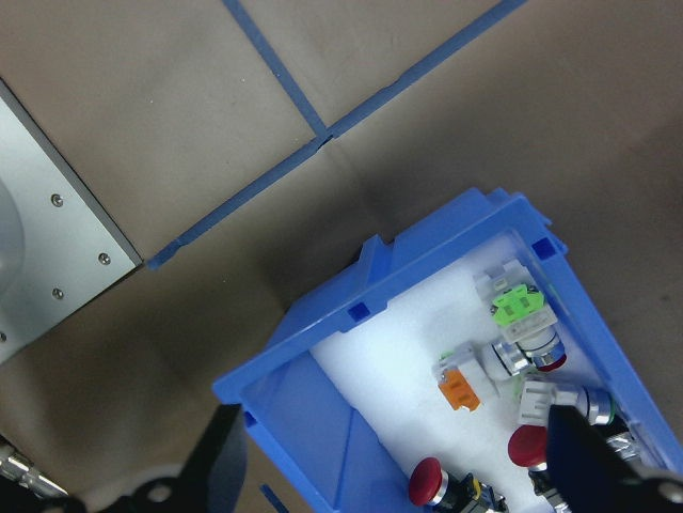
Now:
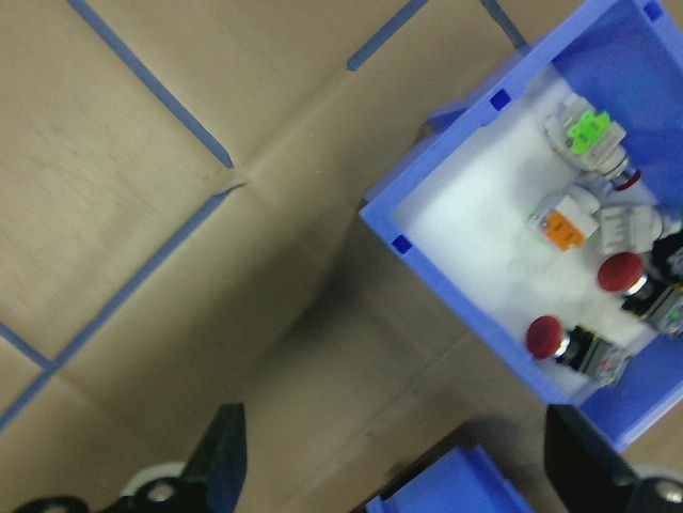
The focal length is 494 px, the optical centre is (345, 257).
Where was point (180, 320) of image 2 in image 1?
[536, 81]
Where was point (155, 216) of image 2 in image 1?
out of view
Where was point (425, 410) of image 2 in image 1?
out of view
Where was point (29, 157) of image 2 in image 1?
out of view
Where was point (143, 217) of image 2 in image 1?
out of view
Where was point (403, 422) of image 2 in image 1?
out of view
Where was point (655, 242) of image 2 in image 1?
out of view
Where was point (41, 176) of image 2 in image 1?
out of view
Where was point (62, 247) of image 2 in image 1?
out of view
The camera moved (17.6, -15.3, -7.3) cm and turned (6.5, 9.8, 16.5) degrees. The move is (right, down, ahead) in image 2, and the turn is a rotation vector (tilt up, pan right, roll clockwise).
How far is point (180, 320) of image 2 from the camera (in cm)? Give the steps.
In image 1: (536, 81)
Lens distortion: small
With the camera's turn undone = (536, 81) rotated by (-6.5, -9.8, -16.5) degrees = (395, 116)
Disparity in x = 395 - 180 = 215 px
Pixels from centre = 395 - 345 = 50 px
Depth = (focal length · move right - pixels from centre · move ahead) / disparity = (494 · 17.6 - 50 · (-7.3)) / 215 = (8694.4 - (-365)) / 215 = 9059.4 / 215 = 42.1 cm
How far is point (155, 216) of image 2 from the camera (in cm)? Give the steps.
In image 1: out of view, so can't triangulate
Depth ≈ 40.4 cm
